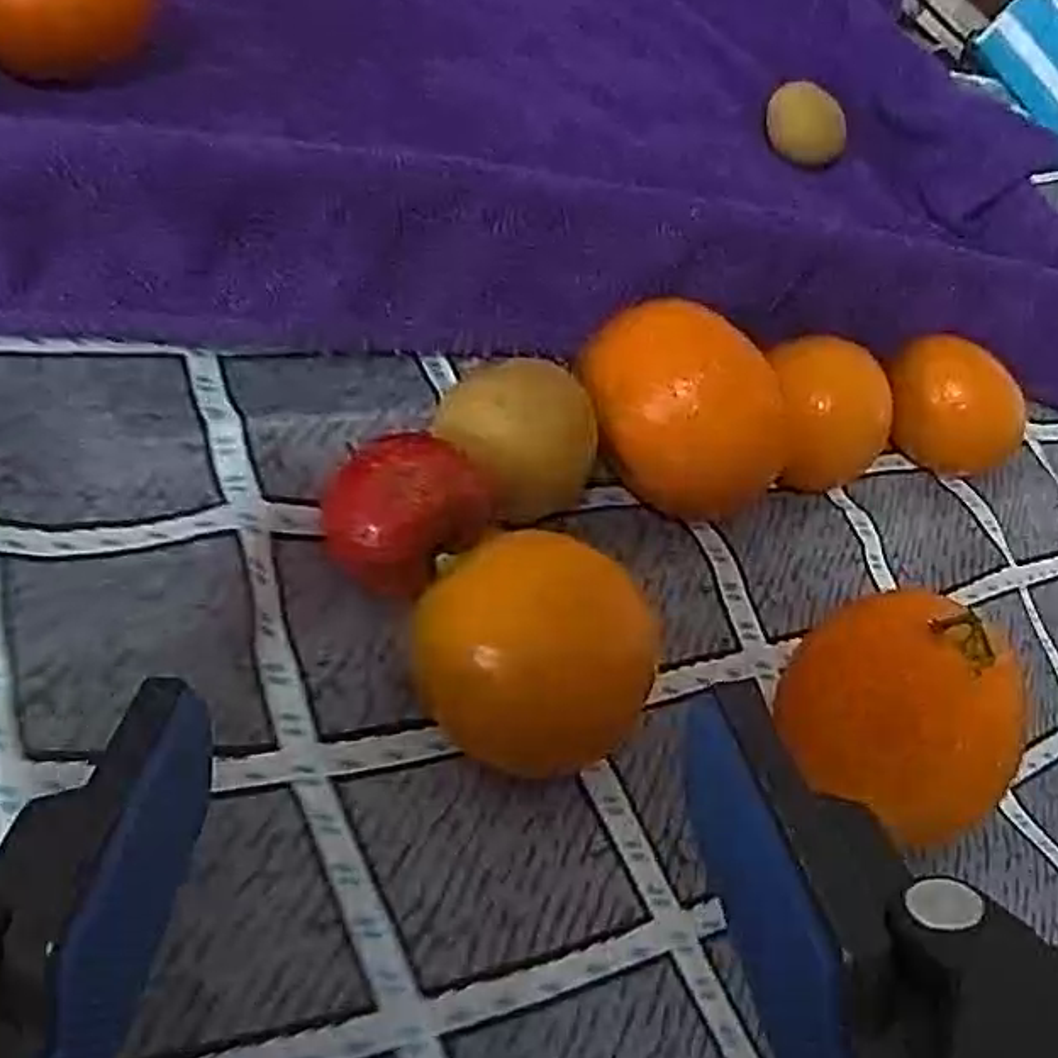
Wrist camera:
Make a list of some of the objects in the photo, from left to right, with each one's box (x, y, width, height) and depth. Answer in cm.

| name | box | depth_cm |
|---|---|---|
| red fruit | [320, 431, 175, 168] | 14.5 |
| orange fruit | [410, 529, 250, 249] | 12.9 |
| orange fruit | [429, 358, 170, 166] | 16.1 |
| orange fruit | [576, 298, 211, 223] | 16.6 |
| yellow-green round fruit | [765, 80, 81, 88] | 27.9 |
| orange fruit | [768, 336, 126, 156] | 19.1 |
| orange fruit | [773, 588, 254, 261] | 13.8 |
| orange fruit | [890, 334, 137, 142] | 21.2 |

